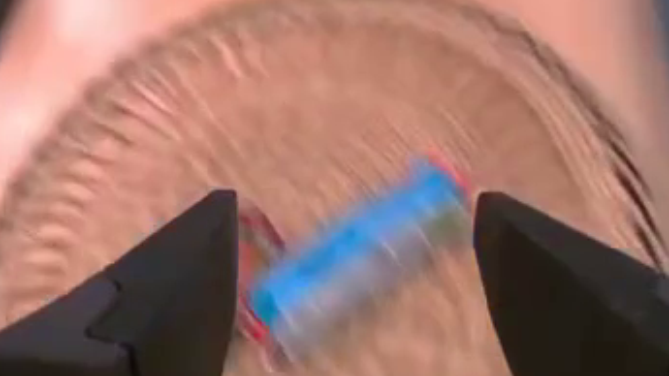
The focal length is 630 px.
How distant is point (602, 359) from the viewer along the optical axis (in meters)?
0.07

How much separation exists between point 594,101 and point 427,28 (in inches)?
4.11

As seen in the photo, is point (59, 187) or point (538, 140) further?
point (59, 187)

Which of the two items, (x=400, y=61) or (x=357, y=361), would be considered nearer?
(x=357, y=361)

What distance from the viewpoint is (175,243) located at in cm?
8.3

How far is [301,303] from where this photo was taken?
0.29 m

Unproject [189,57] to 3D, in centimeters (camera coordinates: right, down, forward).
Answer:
(-9.8, -8.8, 41.2)

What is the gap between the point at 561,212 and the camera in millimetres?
300

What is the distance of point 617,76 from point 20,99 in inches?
15.62

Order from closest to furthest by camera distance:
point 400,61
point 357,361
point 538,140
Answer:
1. point 357,361
2. point 538,140
3. point 400,61

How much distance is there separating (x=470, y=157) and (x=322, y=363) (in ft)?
0.41

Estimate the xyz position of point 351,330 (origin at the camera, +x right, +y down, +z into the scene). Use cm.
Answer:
(0.7, 6.5, 29.7)

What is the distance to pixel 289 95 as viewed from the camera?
14.79 inches

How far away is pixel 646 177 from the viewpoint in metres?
0.31

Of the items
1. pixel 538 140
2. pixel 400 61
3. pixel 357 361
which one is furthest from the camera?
pixel 400 61

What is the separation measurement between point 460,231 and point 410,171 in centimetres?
4.2

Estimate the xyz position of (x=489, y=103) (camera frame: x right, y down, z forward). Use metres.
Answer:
(0.083, -0.046, 0.339)

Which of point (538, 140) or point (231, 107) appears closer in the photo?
point (538, 140)

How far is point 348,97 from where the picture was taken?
14.36 inches

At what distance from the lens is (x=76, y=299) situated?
2.64 inches

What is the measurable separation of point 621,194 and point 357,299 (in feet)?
0.43

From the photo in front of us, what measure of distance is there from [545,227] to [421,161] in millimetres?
241

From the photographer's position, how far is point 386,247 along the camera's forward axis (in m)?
0.30
